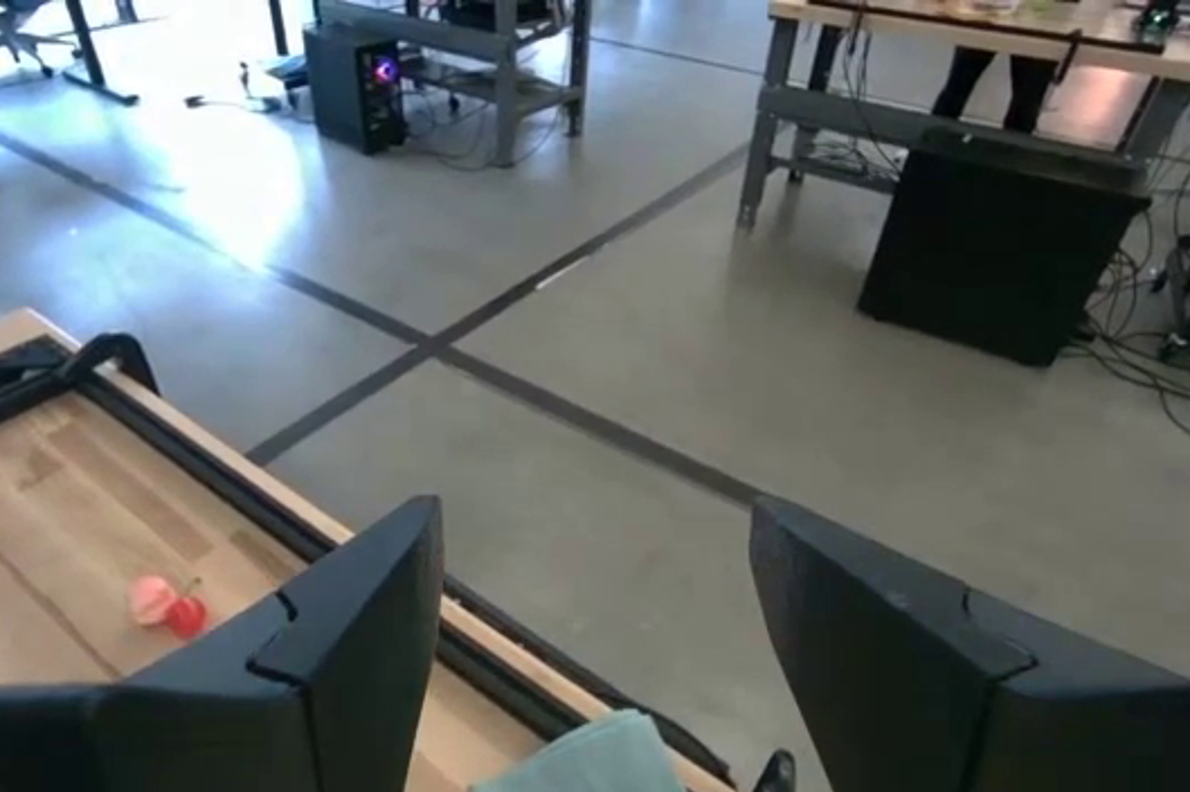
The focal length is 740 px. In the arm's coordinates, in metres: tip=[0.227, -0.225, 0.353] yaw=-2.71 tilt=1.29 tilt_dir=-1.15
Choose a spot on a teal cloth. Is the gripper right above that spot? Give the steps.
Teal cloth: pixel (603, 768)
Spot straight below the gripper: below the picture
Gap right in the picture ≈ 0.031 m
Gap up in the picture ≈ 0.135 m
Picture right, in the arm's axes = (cos(yaw), sin(yaw)) = (cos(-2.71), sin(-2.71)) = (-0.908, -0.418)
Picture up, in the arm's axes = (-sin(yaw), cos(yaw)) = (0.418, -0.908)
Move = gap right · picture right + gap up · picture up = 0.031 · (-0.908, -0.418) + 0.135 · (0.418, -0.908) = (0.028, -0.136) m
New position = tip + move = (0.227, -0.225) + (0.028, -0.136) = (0.255, -0.361) m
Length of the move = √(0.028² + (-0.136)²) = 0.139 m
Lined up (within 0.02 m)? 0.139 ≥ 0.02, so no
